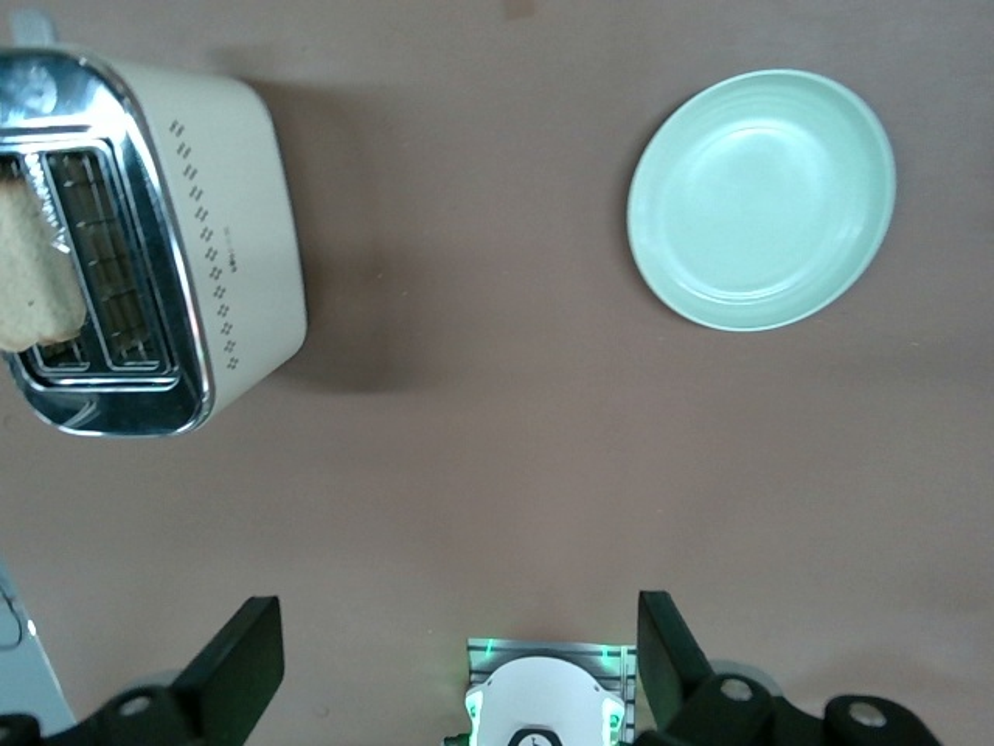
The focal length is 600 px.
Which way should a virtual pan shift the view, left or right, so that the toaster drifts toward the edge?
A. right B. left
A

Poking the toaster so it moves away from the image's vertical centre line: right or left side?
A. left B. right
B

